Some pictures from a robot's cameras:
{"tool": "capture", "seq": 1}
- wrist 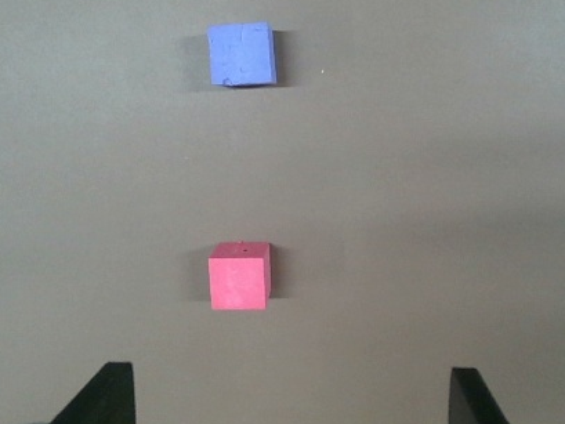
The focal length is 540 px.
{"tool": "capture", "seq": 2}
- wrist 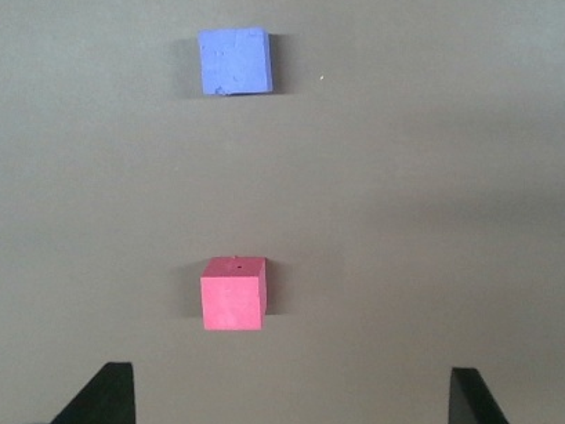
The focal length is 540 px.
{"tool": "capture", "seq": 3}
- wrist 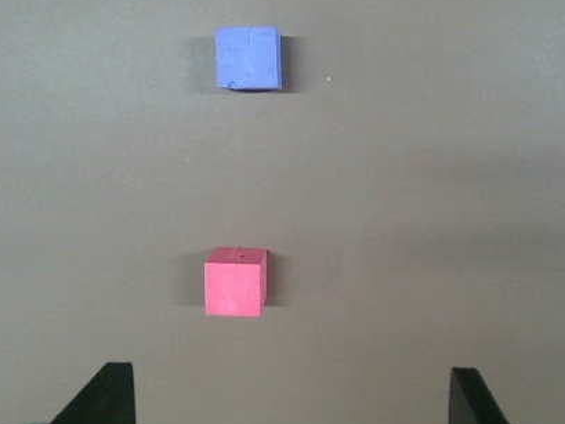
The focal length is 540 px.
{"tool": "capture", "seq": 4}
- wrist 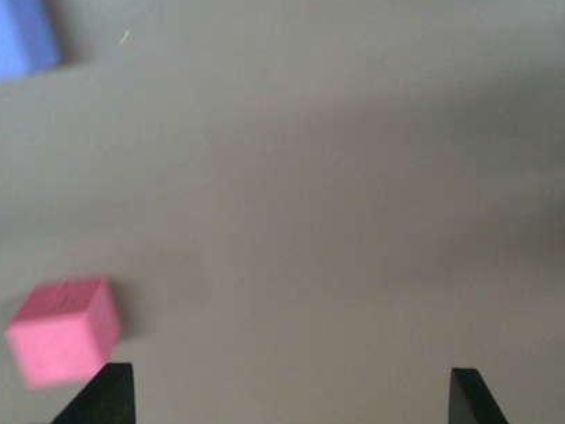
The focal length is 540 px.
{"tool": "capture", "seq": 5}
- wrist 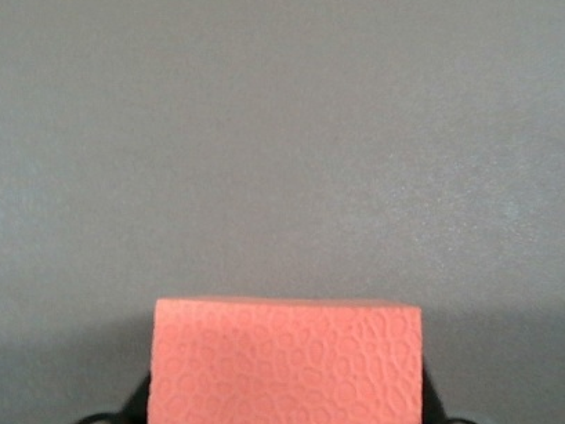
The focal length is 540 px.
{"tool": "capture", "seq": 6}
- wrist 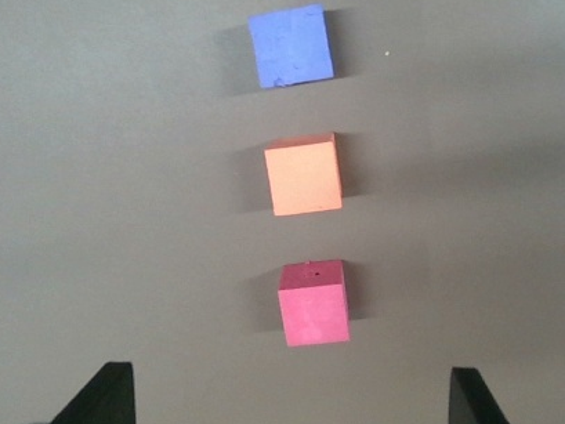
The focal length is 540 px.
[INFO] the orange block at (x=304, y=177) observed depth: 18.2 inches
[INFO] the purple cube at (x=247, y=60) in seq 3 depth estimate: 21.0 inches
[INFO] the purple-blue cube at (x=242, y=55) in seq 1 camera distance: 21.2 inches
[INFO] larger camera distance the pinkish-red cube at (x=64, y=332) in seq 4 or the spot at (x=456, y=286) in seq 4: the spot at (x=456, y=286) in seq 4
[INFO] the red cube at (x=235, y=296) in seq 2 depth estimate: 22.0 inches
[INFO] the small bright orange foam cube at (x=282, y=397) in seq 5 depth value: 4.6 inches
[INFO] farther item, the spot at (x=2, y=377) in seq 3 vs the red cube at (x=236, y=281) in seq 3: the spot at (x=2, y=377) in seq 3
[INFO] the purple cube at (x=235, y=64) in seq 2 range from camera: 19.8 inches
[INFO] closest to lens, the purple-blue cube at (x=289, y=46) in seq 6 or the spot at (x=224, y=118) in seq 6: the purple-blue cube at (x=289, y=46) in seq 6
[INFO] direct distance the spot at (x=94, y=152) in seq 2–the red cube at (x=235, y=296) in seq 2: 8.6 inches
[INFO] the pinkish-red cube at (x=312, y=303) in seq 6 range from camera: 19.7 inches
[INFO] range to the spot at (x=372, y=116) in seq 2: 22.1 inches
